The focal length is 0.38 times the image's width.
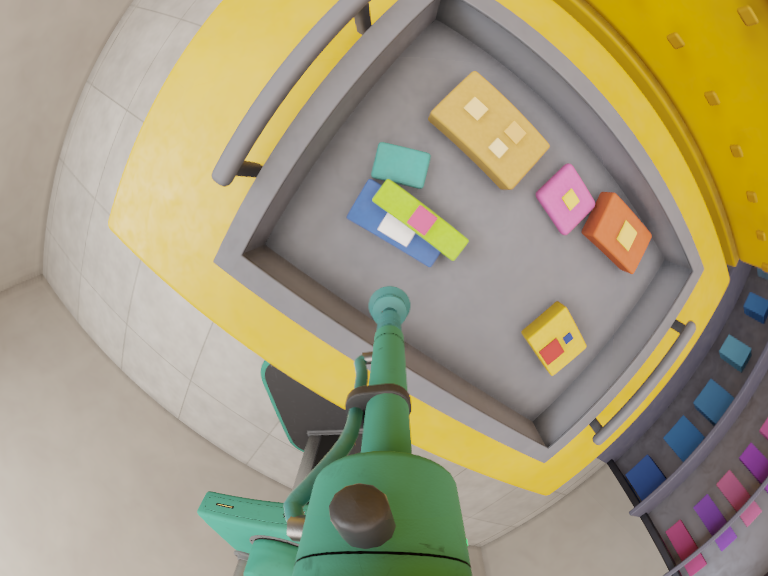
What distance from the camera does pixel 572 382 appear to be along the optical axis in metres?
0.461

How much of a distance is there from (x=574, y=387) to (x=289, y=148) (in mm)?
592

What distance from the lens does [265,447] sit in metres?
1.511

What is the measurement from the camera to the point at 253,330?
454 mm

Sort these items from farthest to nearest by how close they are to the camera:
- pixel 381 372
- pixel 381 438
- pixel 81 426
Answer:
pixel 81 426 > pixel 381 372 > pixel 381 438

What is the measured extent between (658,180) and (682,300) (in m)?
0.219

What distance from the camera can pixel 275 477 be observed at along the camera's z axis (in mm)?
1610

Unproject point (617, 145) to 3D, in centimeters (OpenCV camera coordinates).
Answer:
(31.3, -19.1, 27.5)

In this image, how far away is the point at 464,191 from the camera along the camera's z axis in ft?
1.212

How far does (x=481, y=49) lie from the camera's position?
303 mm

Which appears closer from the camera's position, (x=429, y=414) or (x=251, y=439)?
(x=429, y=414)

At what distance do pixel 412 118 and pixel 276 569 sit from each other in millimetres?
836

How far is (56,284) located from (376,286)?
2625mm

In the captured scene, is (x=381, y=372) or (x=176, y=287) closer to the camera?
(x=381, y=372)

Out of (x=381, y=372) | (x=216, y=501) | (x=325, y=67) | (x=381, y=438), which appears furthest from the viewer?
(x=216, y=501)

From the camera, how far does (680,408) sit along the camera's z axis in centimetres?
79.5

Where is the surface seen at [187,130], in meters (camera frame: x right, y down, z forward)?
(-0.316, -0.254, 0.353)

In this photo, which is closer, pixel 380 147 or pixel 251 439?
pixel 380 147

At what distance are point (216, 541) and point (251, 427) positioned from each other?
0.758 metres

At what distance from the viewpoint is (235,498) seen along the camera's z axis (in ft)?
1.637

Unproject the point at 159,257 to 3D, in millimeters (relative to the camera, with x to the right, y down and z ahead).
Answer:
(-401, -55, 419)

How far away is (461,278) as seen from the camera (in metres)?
0.406

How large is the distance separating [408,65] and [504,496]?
7.881ft
